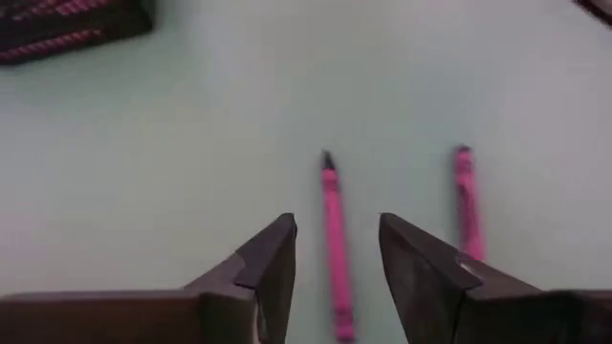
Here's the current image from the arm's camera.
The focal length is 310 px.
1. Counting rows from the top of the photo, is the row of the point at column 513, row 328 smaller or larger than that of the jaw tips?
Larger.
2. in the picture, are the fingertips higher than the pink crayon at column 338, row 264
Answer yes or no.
Yes.
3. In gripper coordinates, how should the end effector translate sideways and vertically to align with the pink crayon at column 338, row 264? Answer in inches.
Right: 0.1 inches, then down: 1.2 inches.
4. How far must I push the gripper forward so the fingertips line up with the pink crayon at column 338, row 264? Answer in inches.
About 0.9 inches.
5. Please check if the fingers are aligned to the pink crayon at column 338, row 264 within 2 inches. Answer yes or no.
yes
